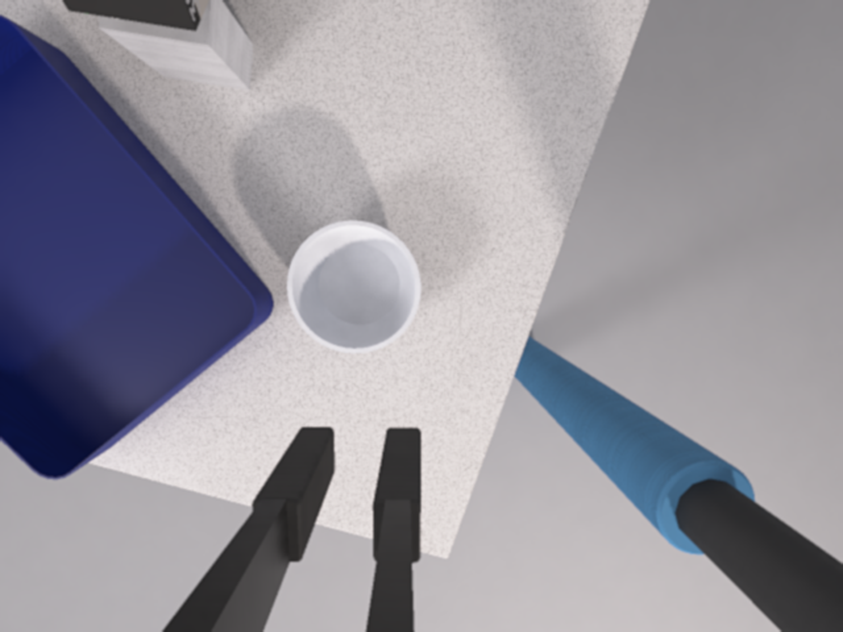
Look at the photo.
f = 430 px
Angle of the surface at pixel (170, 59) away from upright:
0°
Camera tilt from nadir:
8°
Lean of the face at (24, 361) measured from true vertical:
90°
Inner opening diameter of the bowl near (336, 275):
0.089 metres
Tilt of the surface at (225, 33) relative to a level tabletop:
90°
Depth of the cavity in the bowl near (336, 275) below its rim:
0.038 metres
